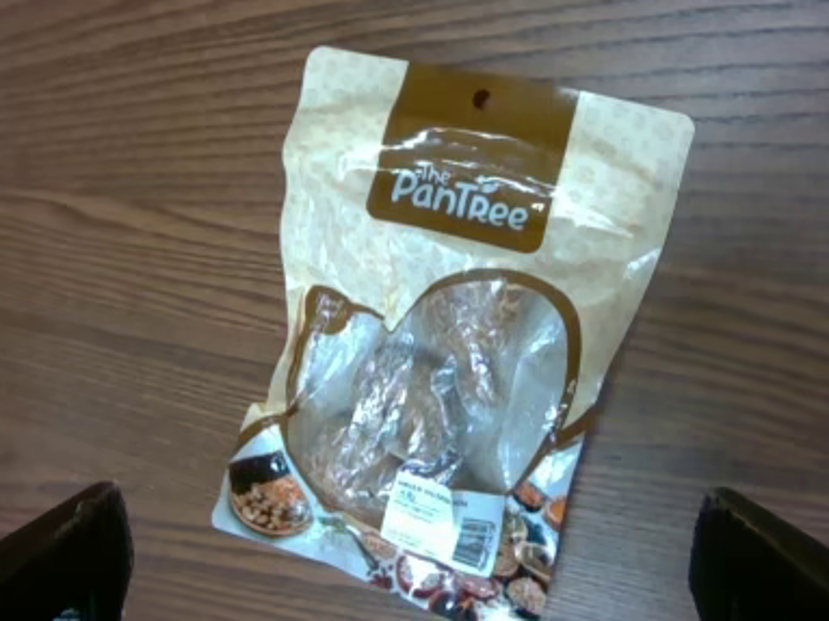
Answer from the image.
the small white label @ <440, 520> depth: 292 mm
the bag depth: 272 mm
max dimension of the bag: 224 mm
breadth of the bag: 140 mm
